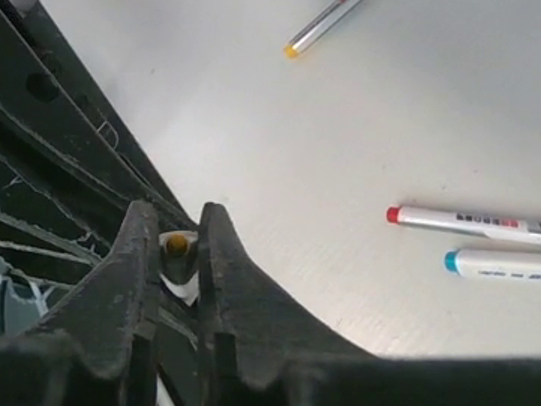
- front-most of the surface at column 231, row 33, the surface at column 104, row 285: surface at column 104, row 285
- the surface at column 237, row 122 range from camera (cm): 45.5
- the surface at column 502, row 17 depth beyond the surface at column 182, row 249 (cm): 23.7
- sensor-to-surface at column 137, row 35 distance (cm): 54.4
- the surface at column 189, row 152 depth estimate (cm): 47.9
- the surface at column 182, row 249 to the surface at column 237, row 122 dist (cm): 34.6
- est. distance the surface at column 502, row 17 to the surface at column 189, row 152 (cm): 23.1
